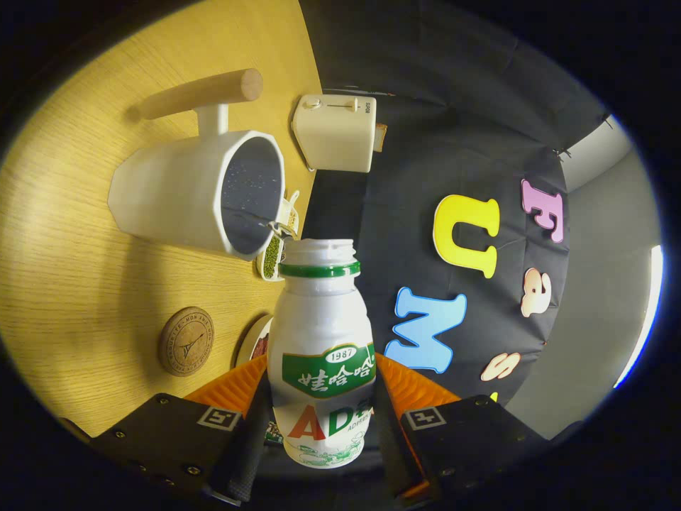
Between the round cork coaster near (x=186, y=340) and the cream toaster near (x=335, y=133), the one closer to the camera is the round cork coaster.
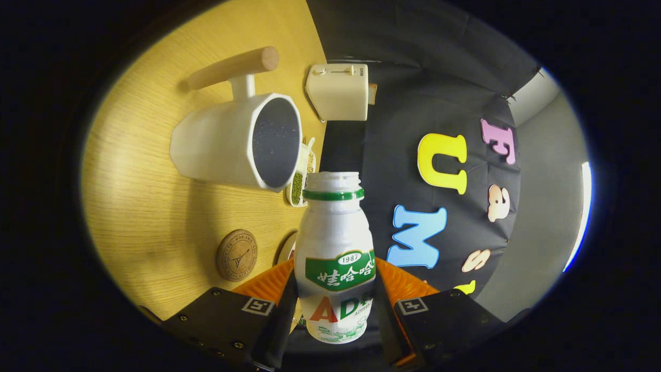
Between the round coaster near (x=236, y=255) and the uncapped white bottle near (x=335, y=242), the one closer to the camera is the uncapped white bottle.
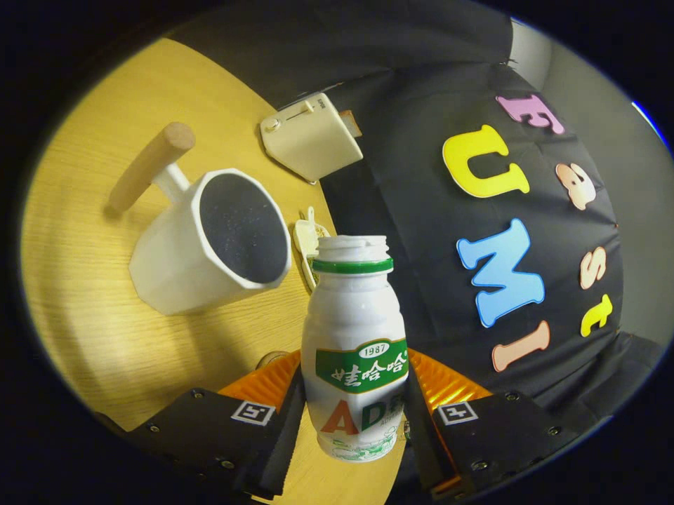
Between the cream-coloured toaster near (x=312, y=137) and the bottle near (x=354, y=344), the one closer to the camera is the bottle.
